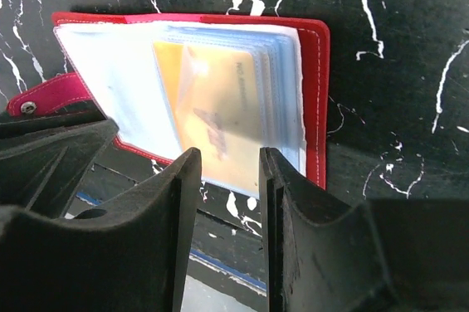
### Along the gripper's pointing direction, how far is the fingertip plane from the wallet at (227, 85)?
20 millimeters

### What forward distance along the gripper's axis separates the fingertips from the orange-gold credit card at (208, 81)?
24 millimeters

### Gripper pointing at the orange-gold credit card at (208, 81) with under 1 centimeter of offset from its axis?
No

